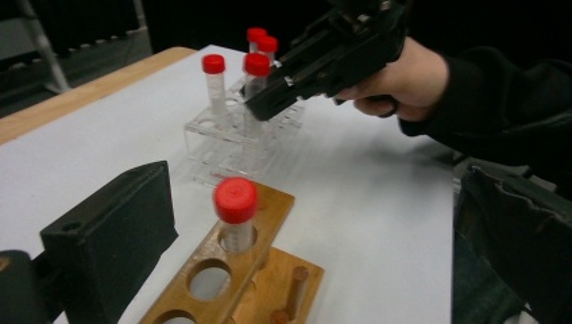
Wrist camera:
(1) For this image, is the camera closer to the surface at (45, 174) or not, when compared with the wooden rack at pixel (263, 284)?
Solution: no
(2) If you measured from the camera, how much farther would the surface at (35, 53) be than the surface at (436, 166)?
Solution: 1.426 metres
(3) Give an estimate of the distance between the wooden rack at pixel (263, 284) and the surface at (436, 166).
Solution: 0.271 metres
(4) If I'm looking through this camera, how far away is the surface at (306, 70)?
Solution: 0.229 metres
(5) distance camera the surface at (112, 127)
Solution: 0.388 metres
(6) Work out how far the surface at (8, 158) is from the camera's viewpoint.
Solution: 0.329 metres
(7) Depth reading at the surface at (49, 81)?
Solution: 1.663 metres
